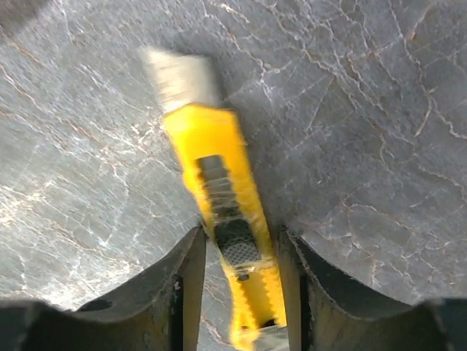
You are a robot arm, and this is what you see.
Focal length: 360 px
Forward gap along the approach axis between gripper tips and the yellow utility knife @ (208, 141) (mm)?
7 mm

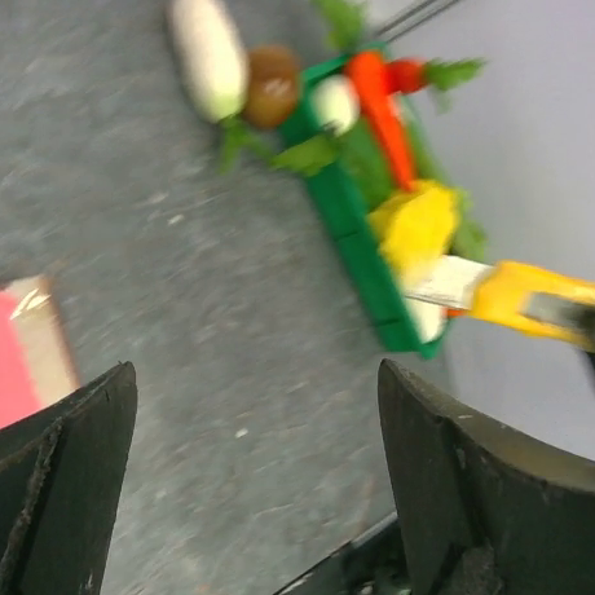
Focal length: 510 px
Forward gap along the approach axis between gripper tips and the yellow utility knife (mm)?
31 mm

